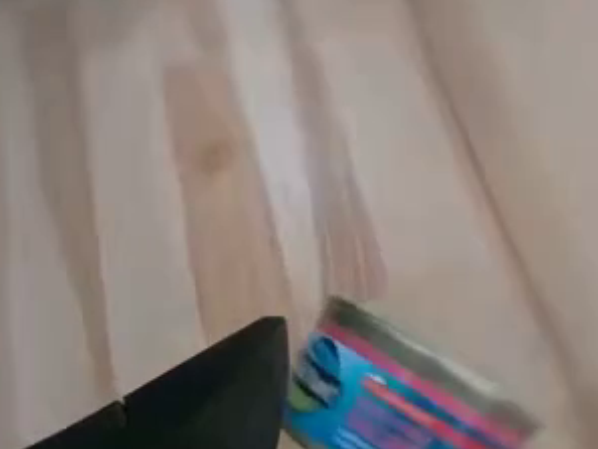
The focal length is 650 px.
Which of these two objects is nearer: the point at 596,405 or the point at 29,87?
the point at 596,405

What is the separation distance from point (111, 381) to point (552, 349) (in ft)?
0.629

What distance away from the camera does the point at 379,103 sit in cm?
32.2

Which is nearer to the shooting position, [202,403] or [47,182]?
[202,403]

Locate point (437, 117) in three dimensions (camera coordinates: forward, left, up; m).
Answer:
(0.308, -0.066, 0.051)

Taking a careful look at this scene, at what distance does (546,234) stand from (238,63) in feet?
0.608

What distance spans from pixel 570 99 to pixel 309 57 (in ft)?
0.442

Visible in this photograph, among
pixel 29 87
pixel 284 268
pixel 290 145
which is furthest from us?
pixel 29 87

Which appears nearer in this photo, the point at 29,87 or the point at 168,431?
the point at 168,431

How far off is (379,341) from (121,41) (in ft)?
0.887

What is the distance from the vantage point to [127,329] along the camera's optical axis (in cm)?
31.6

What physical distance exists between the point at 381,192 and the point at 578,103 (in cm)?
10.0

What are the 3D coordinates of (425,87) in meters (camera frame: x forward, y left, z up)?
(0.317, -0.062, 0.067)

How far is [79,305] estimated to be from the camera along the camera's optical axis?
32.9cm

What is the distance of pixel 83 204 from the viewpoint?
353 mm

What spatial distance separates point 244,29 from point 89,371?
191mm

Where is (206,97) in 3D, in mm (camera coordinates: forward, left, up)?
(357, 46, 66)

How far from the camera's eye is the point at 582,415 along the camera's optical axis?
0.775 ft

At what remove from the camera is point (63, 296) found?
33.4 cm

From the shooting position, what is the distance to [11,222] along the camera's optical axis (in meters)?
0.362

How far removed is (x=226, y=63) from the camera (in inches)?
14.23

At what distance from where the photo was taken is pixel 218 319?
303mm

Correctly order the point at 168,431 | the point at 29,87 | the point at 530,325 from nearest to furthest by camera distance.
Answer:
the point at 168,431, the point at 530,325, the point at 29,87
